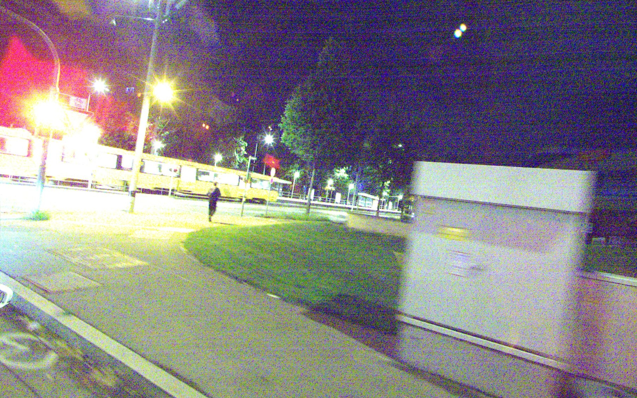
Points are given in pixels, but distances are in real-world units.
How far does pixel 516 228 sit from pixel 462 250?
1.53 ft

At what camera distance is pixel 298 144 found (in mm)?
27750

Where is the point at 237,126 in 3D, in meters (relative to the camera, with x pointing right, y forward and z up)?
(-14.76, 58.70, 13.97)

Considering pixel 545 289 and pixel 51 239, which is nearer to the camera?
pixel 545 289

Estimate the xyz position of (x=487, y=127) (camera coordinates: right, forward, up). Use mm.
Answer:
(1464, 2859, 679)

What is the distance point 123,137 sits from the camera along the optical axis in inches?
2005

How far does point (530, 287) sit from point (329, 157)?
2207cm

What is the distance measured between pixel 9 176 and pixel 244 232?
2194 cm

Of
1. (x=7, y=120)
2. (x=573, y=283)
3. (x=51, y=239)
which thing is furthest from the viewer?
(x=7, y=120)

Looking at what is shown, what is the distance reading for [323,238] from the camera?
7701 millimetres

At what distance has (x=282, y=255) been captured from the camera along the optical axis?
6534 mm

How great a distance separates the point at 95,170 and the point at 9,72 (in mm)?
29951

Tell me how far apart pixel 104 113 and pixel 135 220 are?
44490 mm

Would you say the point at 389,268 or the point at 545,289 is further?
the point at 389,268

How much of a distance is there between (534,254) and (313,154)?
24.6 metres

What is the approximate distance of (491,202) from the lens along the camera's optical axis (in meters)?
2.86

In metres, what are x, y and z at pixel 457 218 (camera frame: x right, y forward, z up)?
(1.27, 3.04, -0.09)

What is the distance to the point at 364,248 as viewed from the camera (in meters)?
7.03

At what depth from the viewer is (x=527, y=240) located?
2.76 meters

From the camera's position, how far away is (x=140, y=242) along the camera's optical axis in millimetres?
7608

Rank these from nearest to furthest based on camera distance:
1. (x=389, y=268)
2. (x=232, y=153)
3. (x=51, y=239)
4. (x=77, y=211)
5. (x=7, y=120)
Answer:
1. (x=389, y=268)
2. (x=51, y=239)
3. (x=77, y=211)
4. (x=7, y=120)
5. (x=232, y=153)

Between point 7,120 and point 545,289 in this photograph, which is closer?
point 545,289

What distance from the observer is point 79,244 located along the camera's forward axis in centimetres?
654
